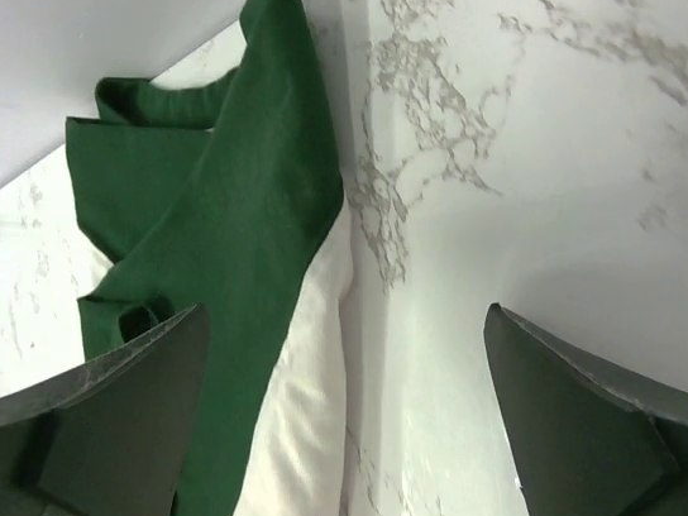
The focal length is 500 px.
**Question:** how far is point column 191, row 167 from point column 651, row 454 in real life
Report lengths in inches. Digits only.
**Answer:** 9.4

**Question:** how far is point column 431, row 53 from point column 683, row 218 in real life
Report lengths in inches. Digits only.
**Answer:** 3.8

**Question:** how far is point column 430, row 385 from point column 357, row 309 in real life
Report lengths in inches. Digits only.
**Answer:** 1.6

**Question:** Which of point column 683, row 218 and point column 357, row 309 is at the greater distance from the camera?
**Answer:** point column 357, row 309

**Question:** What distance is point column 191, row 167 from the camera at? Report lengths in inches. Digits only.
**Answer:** 10.2

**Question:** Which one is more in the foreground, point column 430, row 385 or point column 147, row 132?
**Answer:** point column 430, row 385

